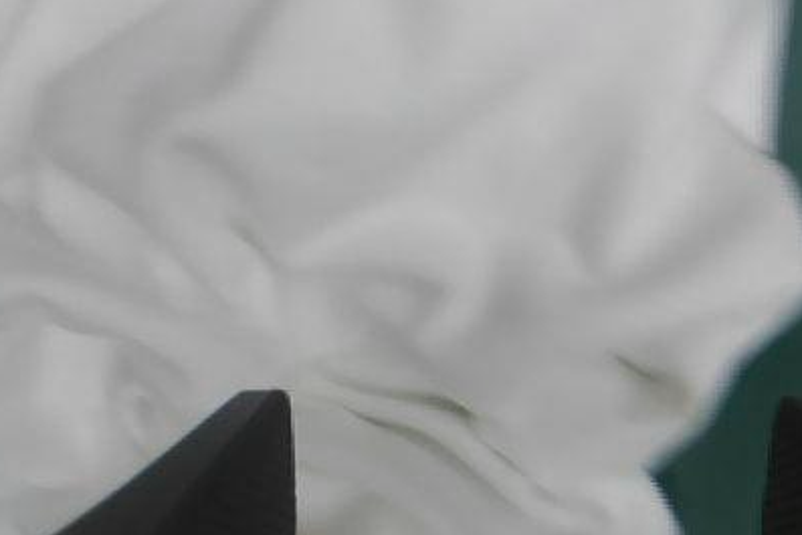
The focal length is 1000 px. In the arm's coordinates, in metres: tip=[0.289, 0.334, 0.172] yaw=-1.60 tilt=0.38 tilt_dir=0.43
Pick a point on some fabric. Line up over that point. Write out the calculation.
Fabric: at (348, 87)
Going straight down, the gripper lands at: (592, 352)
Gap right in the picture ≈ -0.053 m
Gap up in the picture ≈ 0.052 m
Picture right, in the arm's axes = (cos(yaw), sin(yaw)) = (cos(-1.60), sin(-1.60)) = (-0.029, -1.000)
Picture up, in the arm's axes = (-sin(yaw), cos(yaw)) = (1.000, -0.029)
Move = gap right * picture right + gap up * picture up = -0.053 * (-0.029, -1.000) + 0.052 * (1.000, -0.029) = (0.054, 0.051) m
New position = tip + move = (0.289, 0.334) + (0.054, 0.051) = (0.343, 0.385) m
Length of the move = sqrt(0.054^2 + 0.051^2) = 0.074 m
Already lined up (within 0.02 m)? 0.074 >= 0.02, so no
